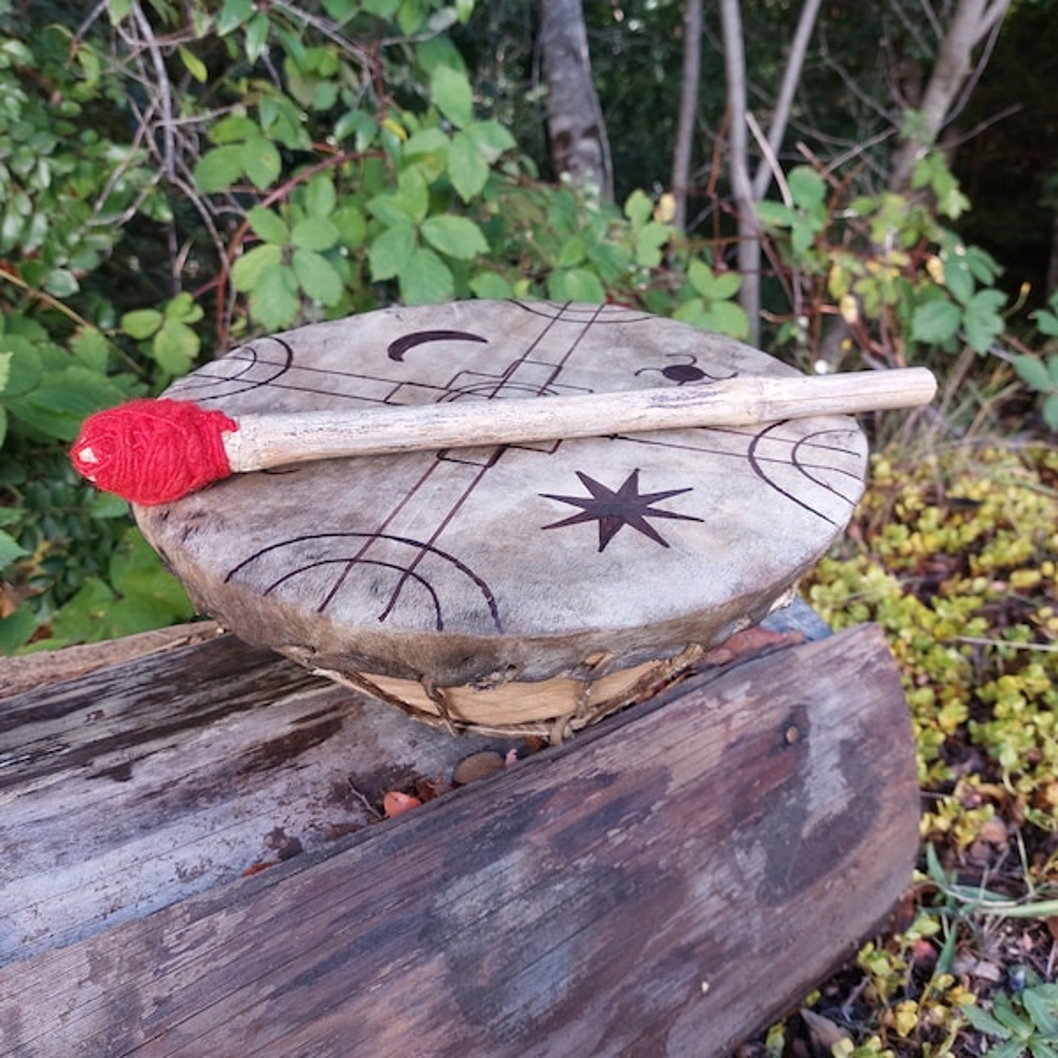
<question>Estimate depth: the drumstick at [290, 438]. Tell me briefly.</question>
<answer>It's about 462 millimetres away.</answer>
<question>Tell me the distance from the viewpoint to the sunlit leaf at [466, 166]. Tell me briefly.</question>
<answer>The sunlit leaf at [466, 166] sits about 729 millimetres away.</answer>
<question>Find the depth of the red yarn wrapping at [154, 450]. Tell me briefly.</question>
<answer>Approximately 439 millimetres.</answer>
